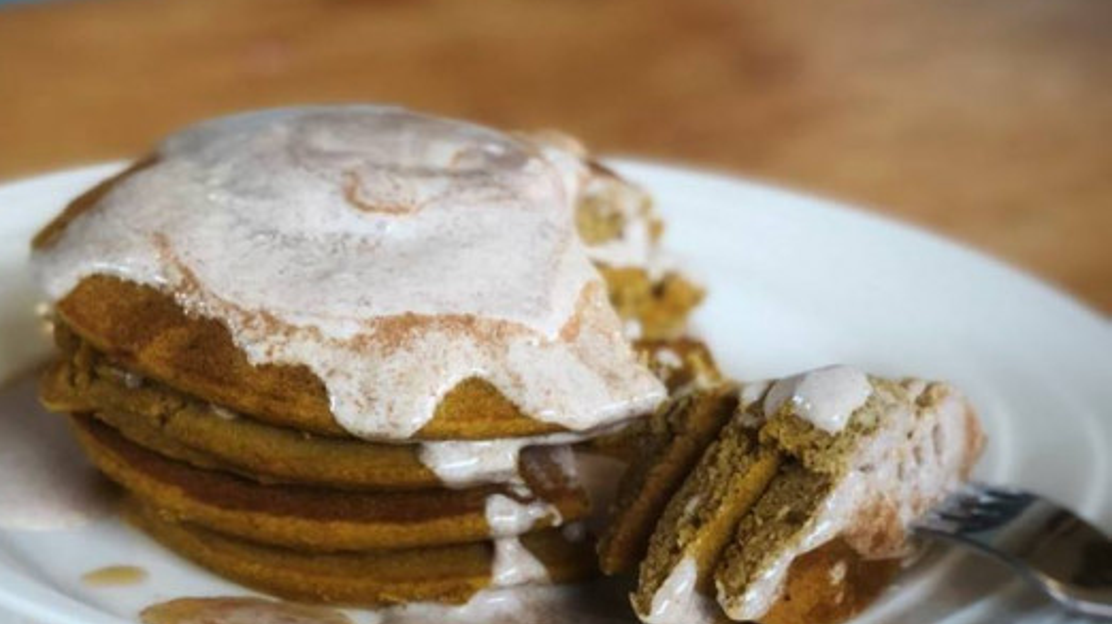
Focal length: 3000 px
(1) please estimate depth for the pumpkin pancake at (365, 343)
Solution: 49.0 centimeters
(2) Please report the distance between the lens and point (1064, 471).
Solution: 53.5 centimeters
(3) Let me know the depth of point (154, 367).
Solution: 50.0 centimeters
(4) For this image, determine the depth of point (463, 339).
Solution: 49.2 centimeters
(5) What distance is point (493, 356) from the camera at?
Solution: 49.2 centimeters
